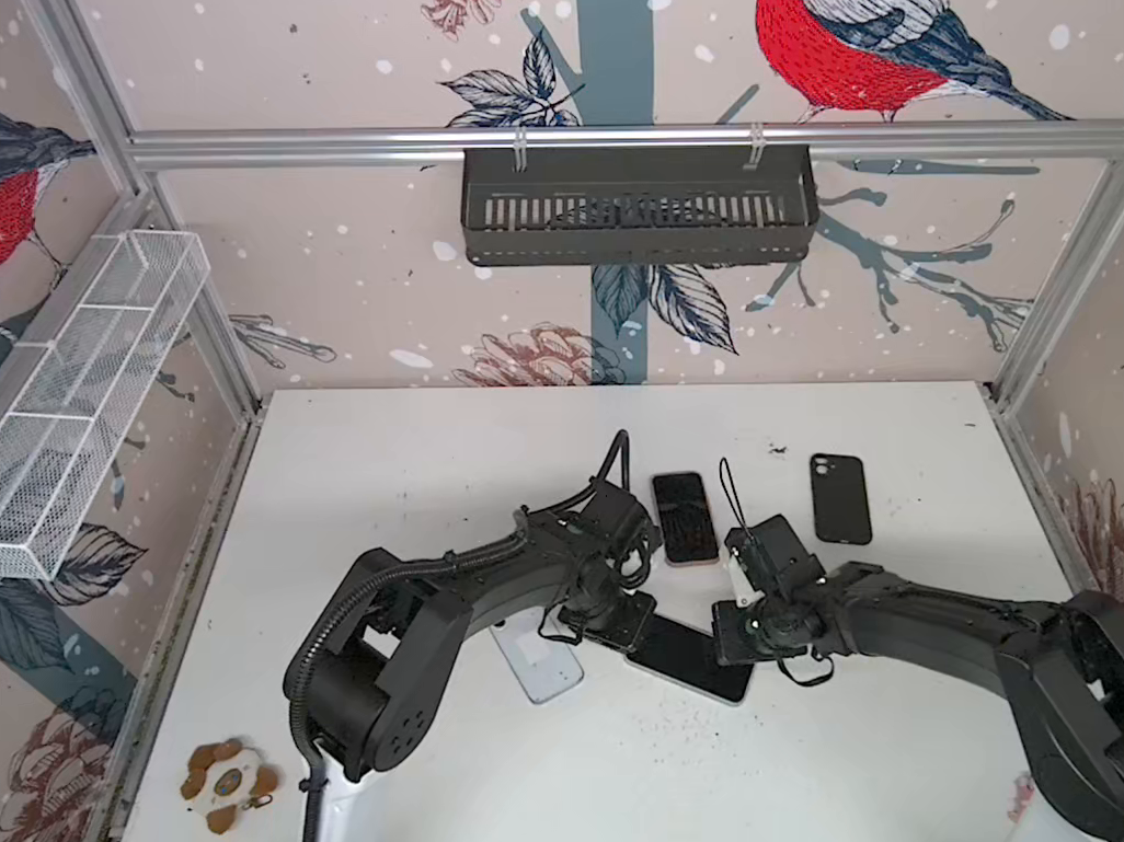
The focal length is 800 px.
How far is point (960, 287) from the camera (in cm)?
113.5
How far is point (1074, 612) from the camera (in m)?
0.524
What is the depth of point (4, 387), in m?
0.740
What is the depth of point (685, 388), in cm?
126.3
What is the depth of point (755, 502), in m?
1.101
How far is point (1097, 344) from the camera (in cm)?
105.9
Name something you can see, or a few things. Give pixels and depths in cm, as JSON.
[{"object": "pink phone case", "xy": [689, 528], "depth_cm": 108.5}, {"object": "horizontal aluminium rail", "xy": [646, 139], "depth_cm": 97.2}]
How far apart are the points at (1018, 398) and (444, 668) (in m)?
1.074
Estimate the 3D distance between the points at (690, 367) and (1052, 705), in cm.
83.5
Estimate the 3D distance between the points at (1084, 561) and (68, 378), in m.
1.259
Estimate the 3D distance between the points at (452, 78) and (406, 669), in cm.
70.3
